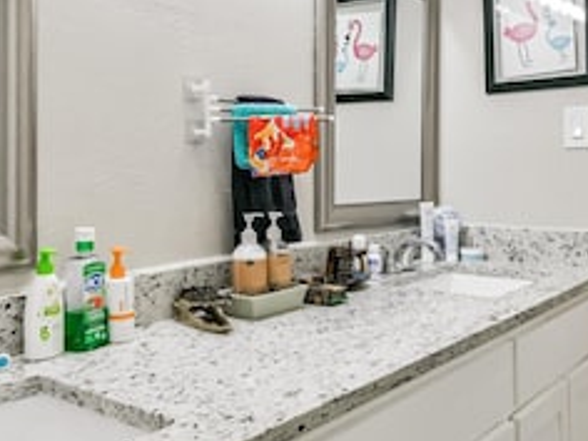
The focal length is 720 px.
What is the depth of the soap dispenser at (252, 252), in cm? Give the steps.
Opposite edges: (248, 217), (250, 295)
Physical size ≈ 16.5 cm
Size in pixels = √((250 - 248)² + (295 - 217)²) = 78 px
Distance = focal length · physical size / size in pixels = 720 · 16.5 / 78 = 152.3 cm
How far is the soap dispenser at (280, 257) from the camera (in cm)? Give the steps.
Opposite edges: (276, 215), (279, 289)
Physical size ≈ 16.2 cm
Size in pixels = √((279 - 276)² + (289 - 215)²) = 74 px
Distance = focal length · physical size / size in pixels = 720 · 16.2 / 74 = 157.6 cm
